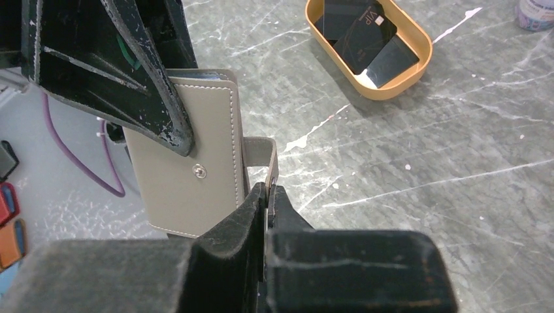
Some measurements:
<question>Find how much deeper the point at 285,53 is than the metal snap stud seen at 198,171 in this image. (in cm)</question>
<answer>The point at 285,53 is farther by 29 cm.</answer>
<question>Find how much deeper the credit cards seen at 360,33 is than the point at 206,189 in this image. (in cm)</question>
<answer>The credit cards seen at 360,33 is farther by 23 cm.</answer>
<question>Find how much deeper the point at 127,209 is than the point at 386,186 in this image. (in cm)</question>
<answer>The point at 127,209 is farther by 11 cm.</answer>
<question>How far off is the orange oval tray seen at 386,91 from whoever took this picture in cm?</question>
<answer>I'd say 35 cm.</answer>
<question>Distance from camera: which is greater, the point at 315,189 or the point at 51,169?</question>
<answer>The point at 51,169 is further away.</answer>
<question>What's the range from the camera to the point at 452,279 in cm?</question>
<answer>That's 32 cm.</answer>
